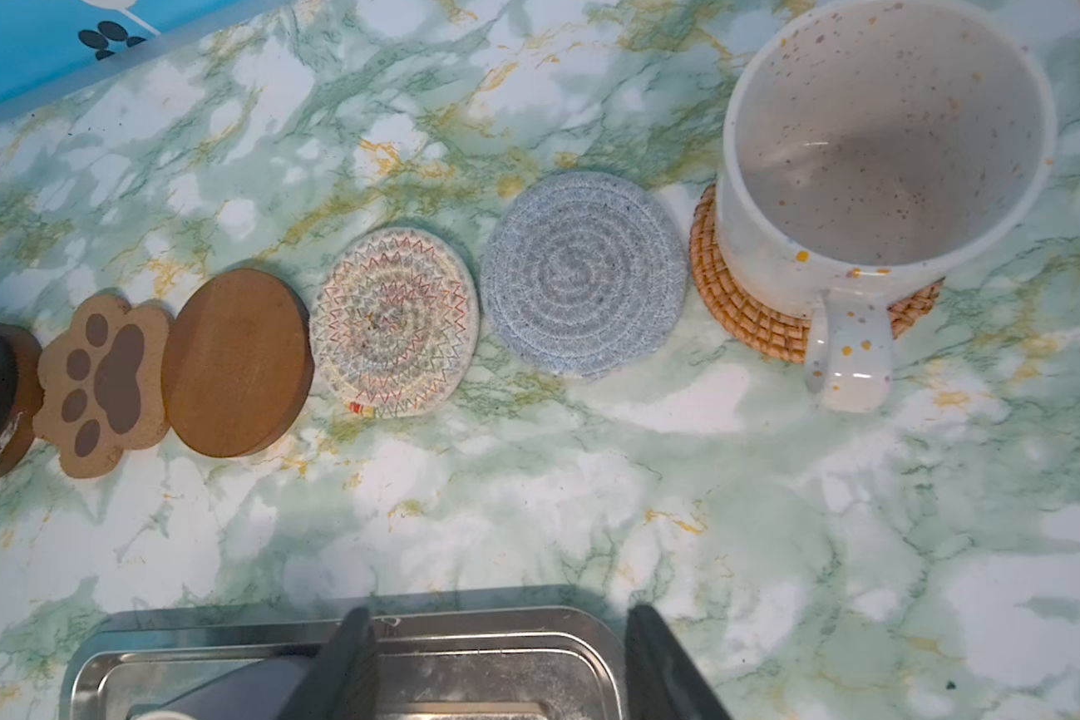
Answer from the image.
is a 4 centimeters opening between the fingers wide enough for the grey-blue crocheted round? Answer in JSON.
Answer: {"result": false}
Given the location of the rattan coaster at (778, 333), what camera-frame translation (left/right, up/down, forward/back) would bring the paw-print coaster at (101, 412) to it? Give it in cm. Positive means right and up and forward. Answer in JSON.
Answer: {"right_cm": 39.4, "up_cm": 5.2, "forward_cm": -11.5}
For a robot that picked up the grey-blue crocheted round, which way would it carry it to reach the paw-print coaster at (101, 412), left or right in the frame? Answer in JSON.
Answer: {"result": "left"}
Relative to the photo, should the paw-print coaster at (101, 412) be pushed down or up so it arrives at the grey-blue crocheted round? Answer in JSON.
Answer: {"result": "up"}
